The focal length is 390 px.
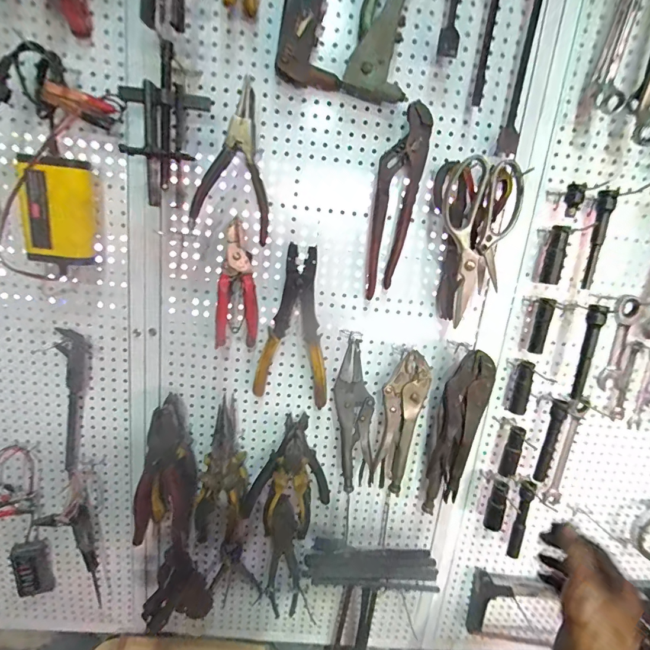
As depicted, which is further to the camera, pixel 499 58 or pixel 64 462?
pixel 64 462

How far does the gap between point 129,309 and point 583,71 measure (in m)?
0.69

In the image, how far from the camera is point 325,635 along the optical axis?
0.71 meters

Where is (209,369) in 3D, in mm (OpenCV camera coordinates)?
(-173, 66, 580)

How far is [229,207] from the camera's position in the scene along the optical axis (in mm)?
515

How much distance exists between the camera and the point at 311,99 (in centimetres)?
48.8

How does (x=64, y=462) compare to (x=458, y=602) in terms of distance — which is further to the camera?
(x=458, y=602)

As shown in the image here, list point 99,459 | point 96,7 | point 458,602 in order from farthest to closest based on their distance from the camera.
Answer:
point 458,602 > point 99,459 > point 96,7

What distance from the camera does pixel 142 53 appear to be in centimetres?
49.7

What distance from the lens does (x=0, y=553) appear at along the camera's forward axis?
2.133ft

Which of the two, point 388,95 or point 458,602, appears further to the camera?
point 458,602

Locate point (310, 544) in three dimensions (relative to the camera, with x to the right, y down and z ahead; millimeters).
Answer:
(-25, 371, 655)

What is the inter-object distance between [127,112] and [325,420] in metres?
0.49

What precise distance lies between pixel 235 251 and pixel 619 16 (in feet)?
1.73

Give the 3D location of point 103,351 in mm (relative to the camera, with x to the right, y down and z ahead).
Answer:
(-325, 39, 567)

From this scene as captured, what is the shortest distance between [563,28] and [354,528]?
77.7cm

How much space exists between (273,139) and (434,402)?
43.9cm

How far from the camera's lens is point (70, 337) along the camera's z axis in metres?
0.56

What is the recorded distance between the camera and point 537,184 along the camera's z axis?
0.53 metres

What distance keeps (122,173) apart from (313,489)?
0.54 m

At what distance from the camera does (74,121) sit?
0.48m

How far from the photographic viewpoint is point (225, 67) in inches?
18.72

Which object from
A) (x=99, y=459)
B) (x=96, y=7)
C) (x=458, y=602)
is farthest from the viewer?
(x=458, y=602)
